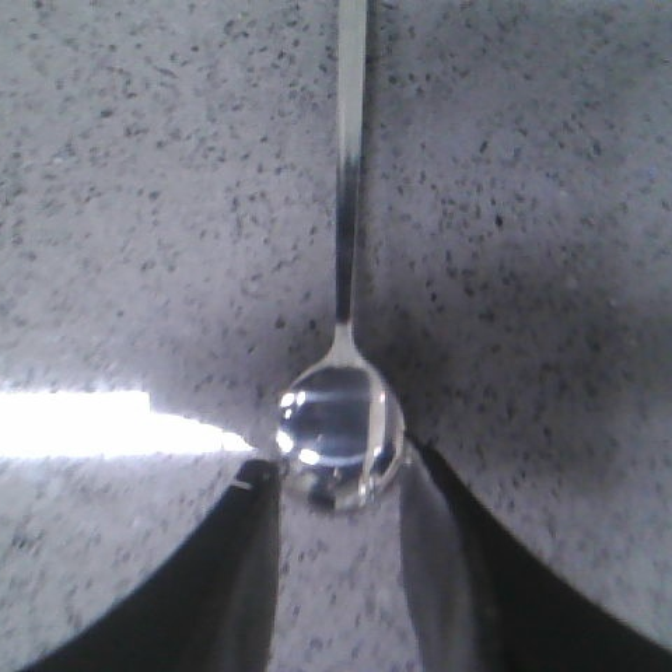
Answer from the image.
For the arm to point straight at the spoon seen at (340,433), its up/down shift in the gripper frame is 0.025 m down.
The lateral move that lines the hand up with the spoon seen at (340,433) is 0.001 m left.
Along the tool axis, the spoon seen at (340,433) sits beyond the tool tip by 0.068 m.
